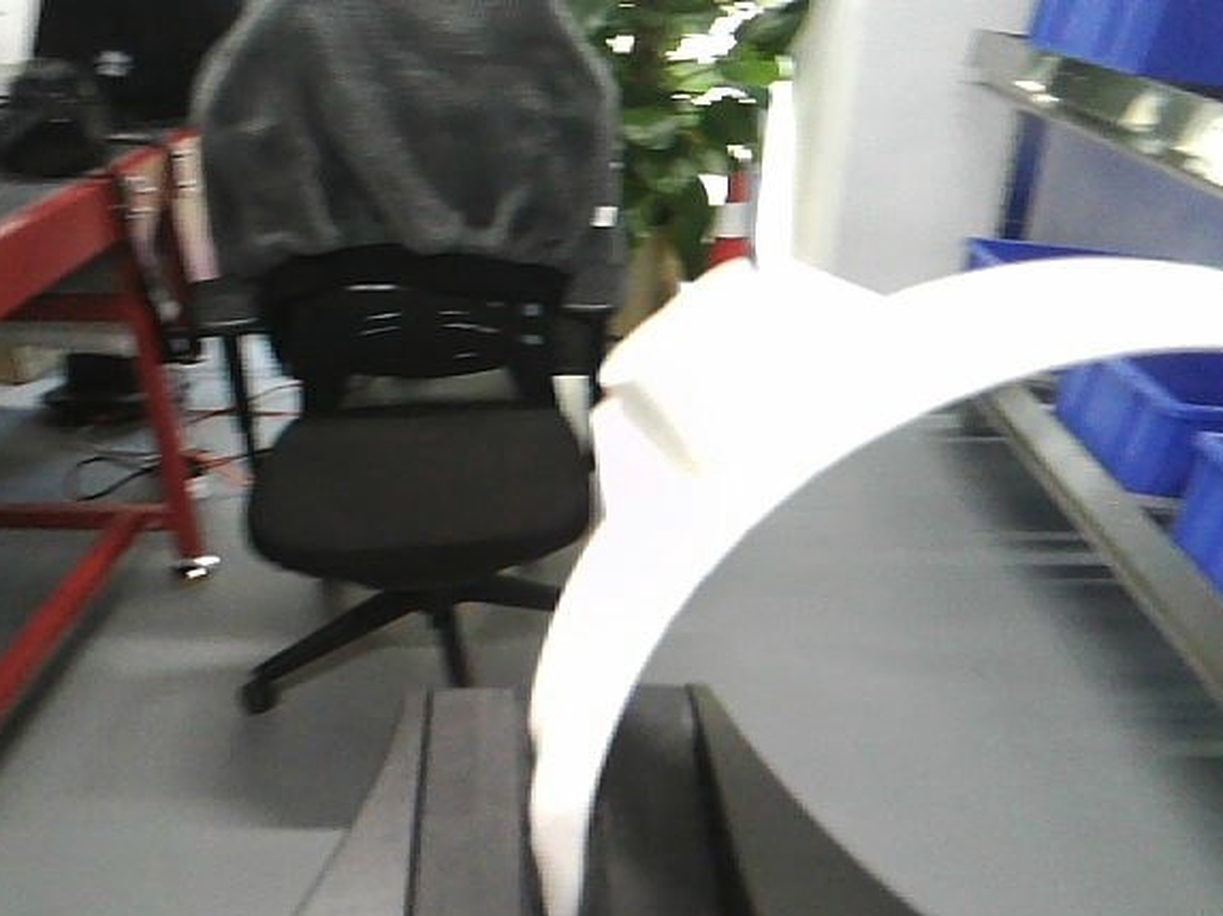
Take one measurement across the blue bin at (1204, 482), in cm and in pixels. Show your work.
Physical size ≈ 17.4 cm
Edges: (1204, 434), (1204, 573)
Apparent size = 573 - 434 = 139 px
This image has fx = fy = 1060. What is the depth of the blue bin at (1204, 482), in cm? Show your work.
Depth = focal length · physical size / apparent size = 1060 · 17.4 / 139 = 132.7 cm
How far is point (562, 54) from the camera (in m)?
1.59
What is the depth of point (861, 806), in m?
1.49
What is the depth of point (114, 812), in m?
1.51
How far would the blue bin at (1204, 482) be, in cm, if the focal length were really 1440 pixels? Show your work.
Depth = focal length · physical size / apparent size = 1440 · 17.4 / 139 = 180.3 cm
